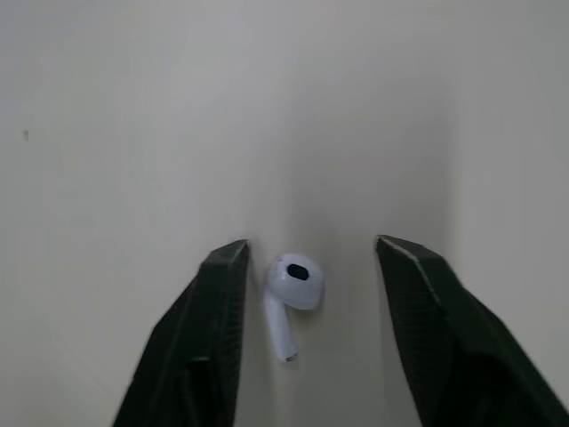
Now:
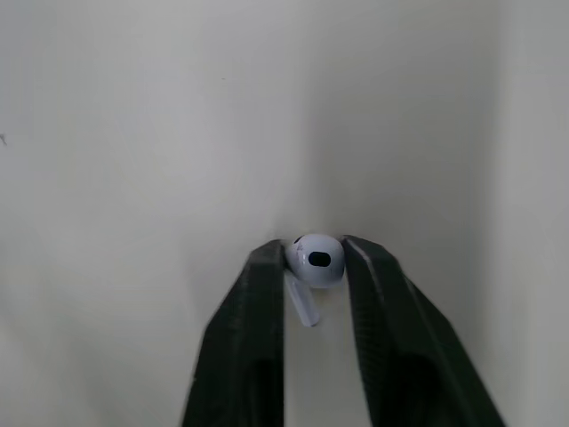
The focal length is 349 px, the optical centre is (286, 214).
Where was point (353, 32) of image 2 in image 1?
[371, 88]
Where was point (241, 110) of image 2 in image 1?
[262, 140]
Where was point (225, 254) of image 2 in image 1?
hidden
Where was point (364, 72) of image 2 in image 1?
[378, 122]
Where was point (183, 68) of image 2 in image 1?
[216, 96]
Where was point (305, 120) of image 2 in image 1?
[320, 157]
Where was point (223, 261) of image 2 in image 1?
hidden
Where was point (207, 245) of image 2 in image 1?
hidden
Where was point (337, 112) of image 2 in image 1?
[350, 154]
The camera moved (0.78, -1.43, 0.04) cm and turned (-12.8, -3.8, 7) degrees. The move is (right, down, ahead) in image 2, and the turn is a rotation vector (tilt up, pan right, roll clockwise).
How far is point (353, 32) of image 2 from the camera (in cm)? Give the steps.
Match in image 1: (371, 88)
Lens distortion: small
With the camera's turn undone = (371, 88) rotated by (12.8, 3.8, -7) degrees = (384, -26)
Shift in y = -26 − 32 = -58 px
Pixels from centre = -26 − 214 = -240 px
Depth = (focal length × move down − pixels from centre × move ahead) ÷ shift = (349 × (-1.43) − (-240) × 0.04) ÷ (-58) = (-499.07 − (-9.6)) ÷ (-58) = -489.47 ÷ (-58) = 8.4 cm
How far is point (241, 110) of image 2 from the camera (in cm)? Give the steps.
Match in image 1: (262, 140)
Lens distortion: small
With the camera's turn undone = (262, 140) rotated by (12.8, 3.8, -7) degrees = (270, 56)
Shift in y = 56 − 110 = -54 px
Pixels from centre = 56 − 214 = -158 px
Depth = (focal length × move down − pixels from centre × move ahead) ÷ shift = (349 × (-1.43) − (-158) × 0.04) ÷ (-54) = (-499.07 − (-6.32)) ÷ (-54) = -492.75 ÷ (-54) = 9.1 cm
